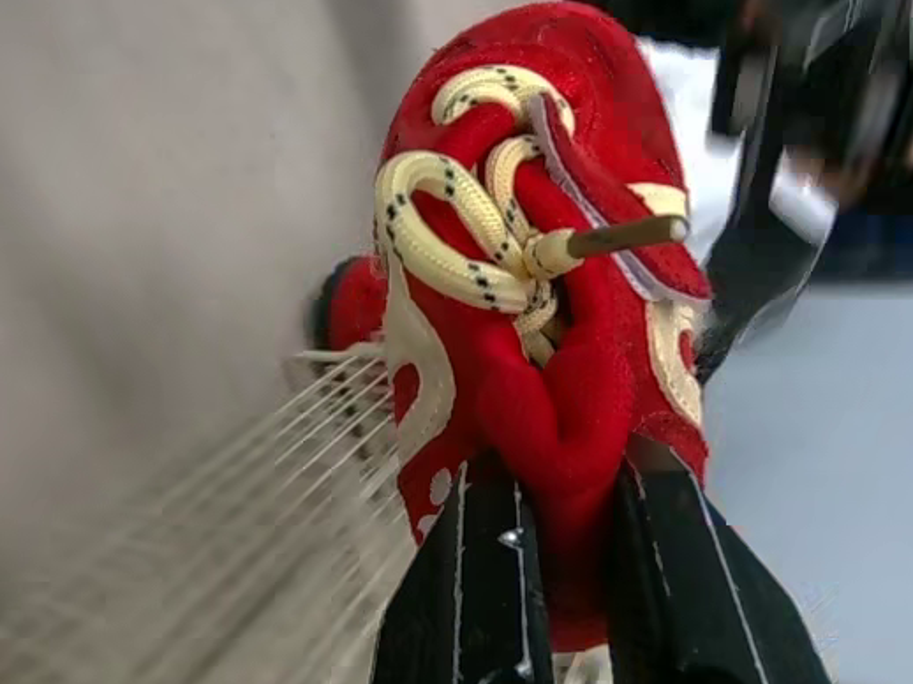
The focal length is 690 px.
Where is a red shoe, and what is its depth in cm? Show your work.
Location: (554, 71)
Opposite edges: (386, 344), (693, 313)
Span in the image = sqrt((693 - 386)^2 + (344 - 313)^2) = 309 px
Actual span: about 4.7 cm
Distance from the camera = focal length * actual span / span in the image = 690 * 4.7 / 309 = 10.5 cm
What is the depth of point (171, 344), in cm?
26.3
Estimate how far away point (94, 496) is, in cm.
23.7
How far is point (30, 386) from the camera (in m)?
0.219
